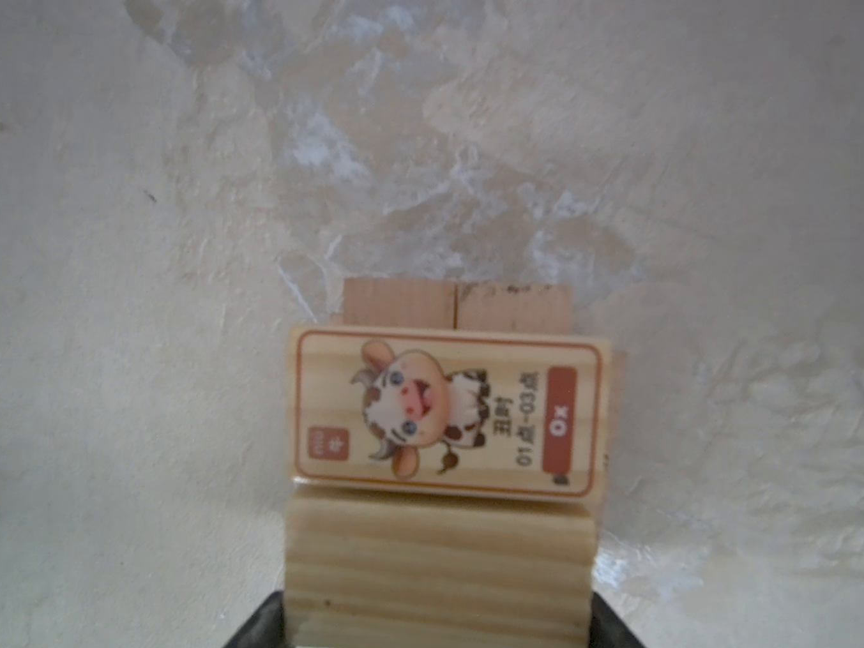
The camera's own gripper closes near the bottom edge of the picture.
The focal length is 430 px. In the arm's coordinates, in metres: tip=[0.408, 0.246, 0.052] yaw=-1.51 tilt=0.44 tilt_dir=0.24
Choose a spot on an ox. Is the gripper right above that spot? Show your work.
Ox: at (448, 411)
Spot straight below the gripper: (429, 623)
Error right in the picture: about 0.006 m
Error up in the picture: about 0.045 m
Picture right, in the arm's axes = (cos(yaw), sin(yaw)) = (cos(-1.51), sin(-1.51)) = (0.061, -0.998)
Picture up, in the arm's axes = (-sin(yaw), cos(yaw)) = (0.998, 0.061)
Move = error right * picture right + error up * picture up = 0.006 * (0.061, -0.998) + 0.045 * (0.998, 0.061) = (0.045, -0.003) m
Goal = tip + move = (0.408, 0.246) + (0.045, -0.003) = (0.453, 0.243) m
Distance to move = sqrt(0.045^2 + (-0.003)^2) = 0.045 m
Lined up (within 0.02 m)? 0.045 >= 0.02, so no
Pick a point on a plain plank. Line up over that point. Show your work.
Plain plank: at (439, 571)
Spot straight below the gripper: (429, 623)
Error right in the picture: about 0.003 m
Error up in the picture: about 0.017 m
Picture right, in the arm's axes = (cos(yaw), sin(yaw)) = (cos(-1.51), sin(-1.51)) = (0.061, -0.998)
Picture up, in the arm's axes = (-sin(yaw), cos(yaw)) = (0.998, 0.061)
Move = error right * picture right + error up * picture up = 0.003 * (0.061, -0.998) + 0.017 * (0.998, 0.061) = (0.017, -0.002) m
Goal = tip + move = (0.408, 0.246) + (0.017, -0.002) = (0.425, 0.244) m
Distance to move = sqrt(0.017^2 + (-0.002)^2) = 0.017 m
Lined up before the move (within 0.02 m)? 0.017 < 0.02, so yes
